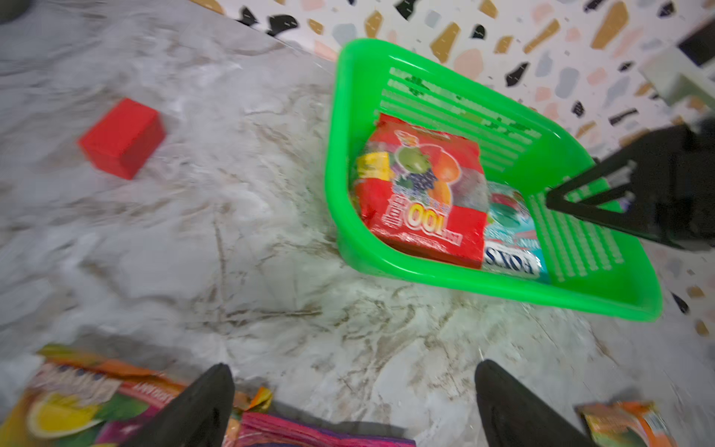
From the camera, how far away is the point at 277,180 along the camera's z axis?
10.53 inches

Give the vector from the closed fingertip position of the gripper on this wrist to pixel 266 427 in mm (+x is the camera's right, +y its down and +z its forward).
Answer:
(-57, 68, 69)

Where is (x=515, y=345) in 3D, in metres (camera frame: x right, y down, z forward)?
(0.183, 0.119, 0.284)

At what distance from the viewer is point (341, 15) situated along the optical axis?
0.373 meters

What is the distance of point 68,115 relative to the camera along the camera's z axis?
220 millimetres

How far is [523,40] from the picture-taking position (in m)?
0.398

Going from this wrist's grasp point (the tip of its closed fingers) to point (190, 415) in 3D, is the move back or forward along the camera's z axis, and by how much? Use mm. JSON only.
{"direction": "back", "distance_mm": 25}

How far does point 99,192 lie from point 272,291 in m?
0.157

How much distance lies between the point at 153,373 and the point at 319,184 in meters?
0.203

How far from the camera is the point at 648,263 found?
0.893ft

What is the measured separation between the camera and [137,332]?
174mm

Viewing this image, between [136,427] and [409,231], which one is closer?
[136,427]

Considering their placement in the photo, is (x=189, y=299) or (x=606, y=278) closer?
(x=189, y=299)

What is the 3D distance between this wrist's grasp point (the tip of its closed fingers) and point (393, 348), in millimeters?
151

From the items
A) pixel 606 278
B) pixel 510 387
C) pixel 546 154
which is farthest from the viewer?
pixel 546 154

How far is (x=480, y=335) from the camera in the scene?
274 millimetres

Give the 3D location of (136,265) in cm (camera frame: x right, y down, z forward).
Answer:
(-16.5, 2.3, 19.1)

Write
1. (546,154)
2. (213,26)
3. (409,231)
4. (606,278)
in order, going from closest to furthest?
(409,231) < (606,278) < (213,26) < (546,154)

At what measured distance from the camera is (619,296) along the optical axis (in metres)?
0.276

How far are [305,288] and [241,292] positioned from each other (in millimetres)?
53

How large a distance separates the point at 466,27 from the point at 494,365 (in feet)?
1.529

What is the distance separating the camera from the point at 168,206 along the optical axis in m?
0.218

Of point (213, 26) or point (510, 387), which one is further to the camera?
point (213, 26)

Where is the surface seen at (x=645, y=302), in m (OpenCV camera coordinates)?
(0.295, 0.065, 0.253)

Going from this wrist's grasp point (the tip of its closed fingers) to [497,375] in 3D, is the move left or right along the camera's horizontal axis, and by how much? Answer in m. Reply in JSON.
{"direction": "right", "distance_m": 0.047}

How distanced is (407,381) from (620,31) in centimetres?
57.5
